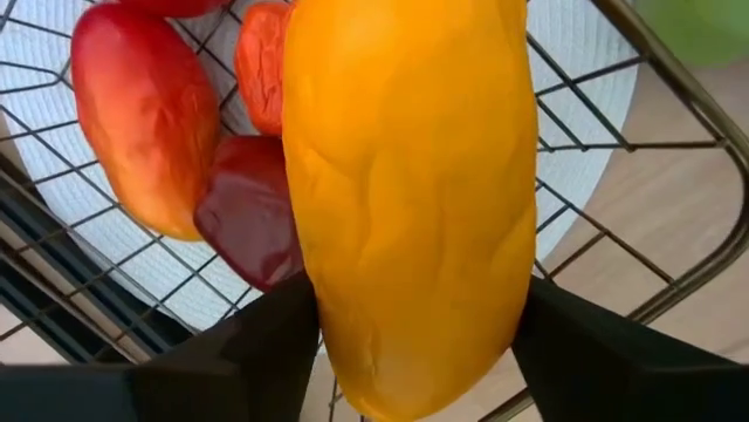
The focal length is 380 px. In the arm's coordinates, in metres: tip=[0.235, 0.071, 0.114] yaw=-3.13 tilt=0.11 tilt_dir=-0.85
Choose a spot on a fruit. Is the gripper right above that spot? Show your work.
Fruit: at (146, 103)
Spot straight below the gripper: (412, 280)
Offset right in the picture ≈ -0.118 m
Offset up in the picture ≈ 0.051 m
Picture right, in the arm's axes = (cos(yaw), sin(yaw)) = (cos(-3.13), sin(-3.13)) = (-1.000, -0.012)
Picture up, in the arm's axes = (-sin(yaw), cos(yaw)) = (0.012, -1.000)
Move = offset right * picture right + offset up * picture up = -0.118 * (-1.000, -0.012) + 0.051 * (0.012, -1.000) = (0.119, -0.050) m
Target = tip + move = (0.235, 0.071) + (0.119, -0.050) = (0.354, 0.021) m
Length of the move = sqrt(0.119^2 + (-0.050)^2) = 0.129 m
Lined up (within 0.02 m)? 0.129 >= 0.02, so no
